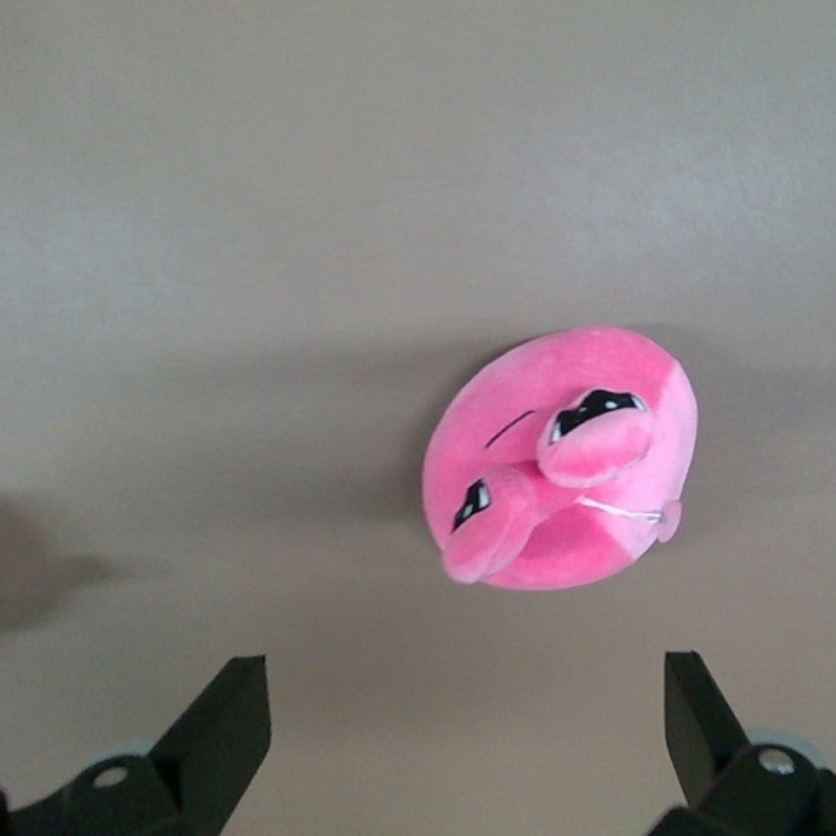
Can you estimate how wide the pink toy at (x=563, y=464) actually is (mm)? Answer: 167mm
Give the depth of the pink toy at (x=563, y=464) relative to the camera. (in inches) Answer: 12.4in
